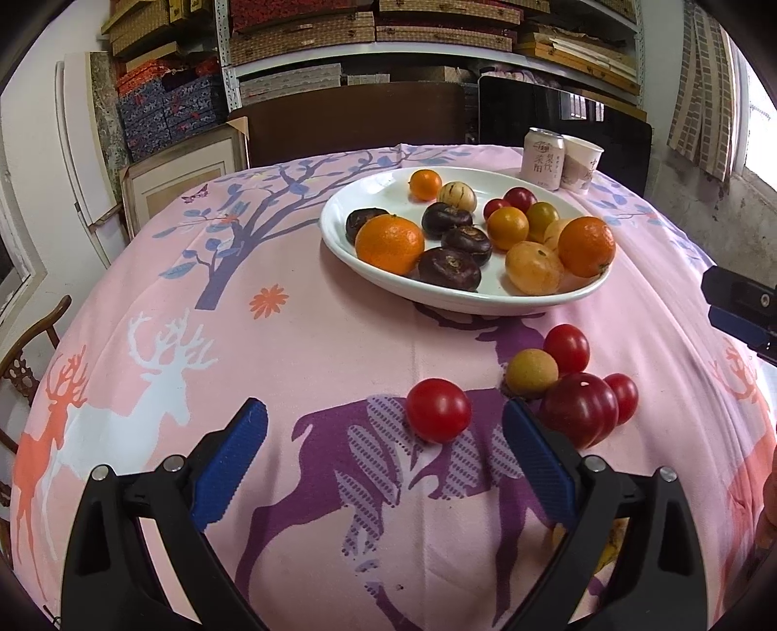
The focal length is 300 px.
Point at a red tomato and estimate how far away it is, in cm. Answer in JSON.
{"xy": [438, 410], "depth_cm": 12.5}
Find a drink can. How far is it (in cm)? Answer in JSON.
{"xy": [543, 158], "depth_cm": 33.6}
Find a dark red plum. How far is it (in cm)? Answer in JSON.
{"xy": [578, 409], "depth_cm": 10.5}
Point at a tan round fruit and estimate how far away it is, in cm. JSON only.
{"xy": [532, 373], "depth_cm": 13.4}
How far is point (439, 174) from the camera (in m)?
0.325
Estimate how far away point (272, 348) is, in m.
0.182
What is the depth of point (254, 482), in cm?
12.1
